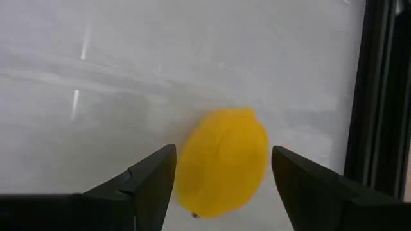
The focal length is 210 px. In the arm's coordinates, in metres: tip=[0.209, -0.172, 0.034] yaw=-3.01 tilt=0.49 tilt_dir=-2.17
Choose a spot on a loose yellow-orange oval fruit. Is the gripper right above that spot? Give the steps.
Loose yellow-orange oval fruit: at (224, 163)
Spot straight below the gripper: (220, 149)
Error right in the image ≈ 0.002 m
Error up in the image ≈ -0.007 m
Image right, in the arm's axes = (cos(yaw), sin(yaw)) = (cos(-3.01), sin(-3.01)) = (-0.991, -0.131)
Image up, in the arm's axes = (-sin(yaw), cos(yaw)) = (0.131, -0.991)
Move = error right × image right + error up × image up = 0.002 × (-0.991, -0.131) + (-0.007) × (0.131, -0.991) = (-0.003, 0.007) m
Goal = tip + move = (0.209, -0.172) + (-0.003, 0.007) = (0.206, -0.165) m
Distance to move = √((-0.003)² + 0.007²) = 0.008 m
Lined up (within 0.02 m)? 0.008 < 0.02, so yes
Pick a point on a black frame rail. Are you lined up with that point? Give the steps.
Black frame rail: at (379, 96)
Spot straight below the gripper: (220, 149)
Error right in the image ≈ 0.198 m
Error up in the image ≈ 0.042 m
Image right, in the arm's axes = (cos(yaw), sin(yaw)) = (cos(-3.01), sin(-3.01)) = (-0.991, -0.131)
Image up, in the arm's axes = (-sin(yaw), cos(yaw)) = (0.131, -0.991)
Move = error right × image right + error up × image up = 0.198 × (-0.991, -0.131) + 0.042 × (0.131, -0.991) = (-0.191, -0.068) m
Goal = tip + move = (0.209, -0.172) + (-0.191, -0.068) = (0.018, -0.240) m
Distance to move = √((-0.191)² + (-0.068)²) = 0.203 m
Lined up (within 0.02 m)? 0.203 ≥ 0.02, so no
